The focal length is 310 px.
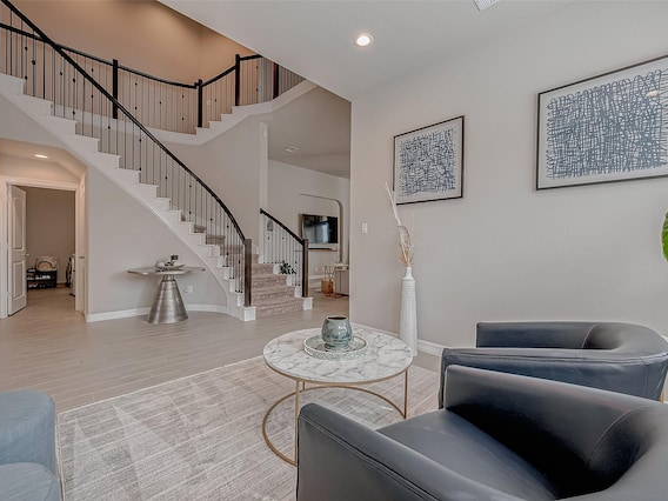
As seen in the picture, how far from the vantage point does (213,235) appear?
574cm

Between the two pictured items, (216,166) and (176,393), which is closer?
(176,393)

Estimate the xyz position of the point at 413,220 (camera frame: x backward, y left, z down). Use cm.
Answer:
(-324, -82, -31)

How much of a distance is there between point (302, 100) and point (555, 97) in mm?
3502

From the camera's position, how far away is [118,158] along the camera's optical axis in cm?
448

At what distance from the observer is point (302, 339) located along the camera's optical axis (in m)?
2.02

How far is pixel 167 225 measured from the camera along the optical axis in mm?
4907

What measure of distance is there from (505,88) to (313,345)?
255 centimetres

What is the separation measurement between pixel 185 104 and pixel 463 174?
6.53 metres

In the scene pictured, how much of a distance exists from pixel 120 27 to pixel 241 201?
14.5 ft

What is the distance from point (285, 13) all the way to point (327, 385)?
267cm

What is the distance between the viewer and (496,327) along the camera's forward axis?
1787 mm

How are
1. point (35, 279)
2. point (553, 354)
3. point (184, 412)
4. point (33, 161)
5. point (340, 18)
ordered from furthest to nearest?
1. point (35, 279)
2. point (33, 161)
3. point (340, 18)
4. point (184, 412)
5. point (553, 354)

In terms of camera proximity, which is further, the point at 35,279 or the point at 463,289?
the point at 35,279

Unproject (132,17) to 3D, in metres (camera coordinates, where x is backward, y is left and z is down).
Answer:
(-6.35, 4.18, -4.83)

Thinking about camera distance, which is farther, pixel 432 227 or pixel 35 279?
pixel 35 279

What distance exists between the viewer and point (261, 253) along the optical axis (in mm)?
5772

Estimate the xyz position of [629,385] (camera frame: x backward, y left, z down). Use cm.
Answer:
(-107, -101, 46)

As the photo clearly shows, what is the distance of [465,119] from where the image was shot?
9.26 ft

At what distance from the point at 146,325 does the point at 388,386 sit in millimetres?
3372

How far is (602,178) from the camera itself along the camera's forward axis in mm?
2102

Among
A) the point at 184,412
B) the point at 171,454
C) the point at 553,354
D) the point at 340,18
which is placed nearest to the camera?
the point at 553,354

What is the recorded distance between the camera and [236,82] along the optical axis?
5.98 meters
